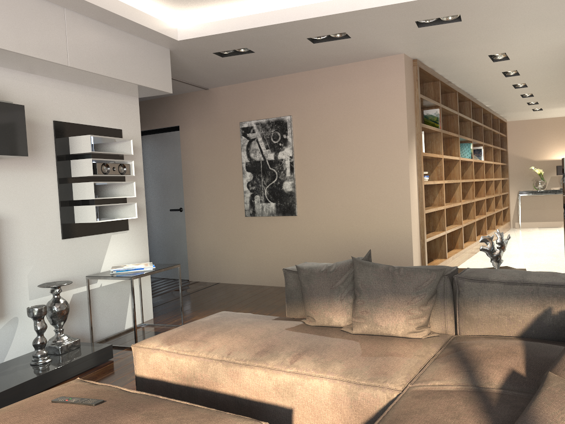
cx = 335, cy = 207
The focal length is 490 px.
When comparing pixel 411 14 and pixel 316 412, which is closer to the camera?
pixel 316 412

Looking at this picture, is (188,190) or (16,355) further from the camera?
(188,190)

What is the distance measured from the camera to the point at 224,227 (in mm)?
6223

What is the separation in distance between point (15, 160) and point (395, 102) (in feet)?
11.1

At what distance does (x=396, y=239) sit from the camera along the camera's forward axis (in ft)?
16.9

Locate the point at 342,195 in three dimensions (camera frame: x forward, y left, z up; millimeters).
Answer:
(5404, -72, 134)

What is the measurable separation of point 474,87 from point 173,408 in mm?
6345

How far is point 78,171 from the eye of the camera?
3782 millimetres

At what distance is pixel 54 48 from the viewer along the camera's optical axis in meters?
3.27

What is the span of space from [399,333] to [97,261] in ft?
9.31

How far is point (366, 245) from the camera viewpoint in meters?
5.30

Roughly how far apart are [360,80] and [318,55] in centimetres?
57

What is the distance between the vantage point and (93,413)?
167 cm

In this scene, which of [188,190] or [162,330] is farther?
[188,190]

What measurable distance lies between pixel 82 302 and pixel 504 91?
6339 mm

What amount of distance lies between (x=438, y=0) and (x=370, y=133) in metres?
1.82

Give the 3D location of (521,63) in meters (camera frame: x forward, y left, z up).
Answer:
(5.68, -2.18, 1.68)

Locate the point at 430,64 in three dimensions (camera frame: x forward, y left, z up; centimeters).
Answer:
(549, -107, 162)

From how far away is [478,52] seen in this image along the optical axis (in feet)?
16.7

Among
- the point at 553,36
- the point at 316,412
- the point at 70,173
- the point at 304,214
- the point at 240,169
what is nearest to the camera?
the point at 316,412

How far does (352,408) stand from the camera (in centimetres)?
196

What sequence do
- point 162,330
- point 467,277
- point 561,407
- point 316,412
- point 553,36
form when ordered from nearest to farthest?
point 561,407, point 316,412, point 467,277, point 162,330, point 553,36

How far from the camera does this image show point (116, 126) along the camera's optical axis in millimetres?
4286
